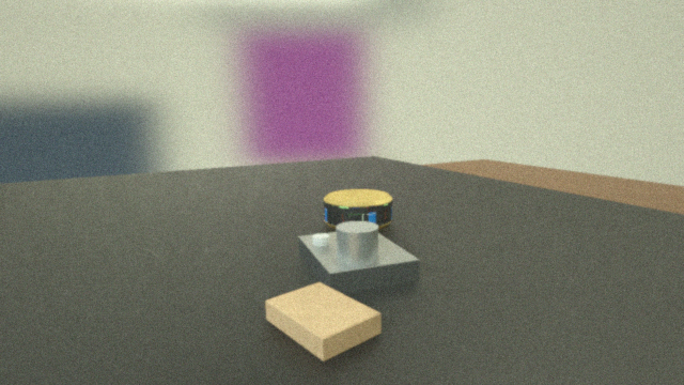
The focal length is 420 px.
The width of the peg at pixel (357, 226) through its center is 35 millimeters.
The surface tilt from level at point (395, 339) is 0 degrees.
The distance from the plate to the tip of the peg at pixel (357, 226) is 27 millimeters.
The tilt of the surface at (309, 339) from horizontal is 90 degrees.
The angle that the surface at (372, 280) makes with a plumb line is 0 degrees.
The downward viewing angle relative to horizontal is 11 degrees.
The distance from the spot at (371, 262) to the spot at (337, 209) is 159 millimeters.
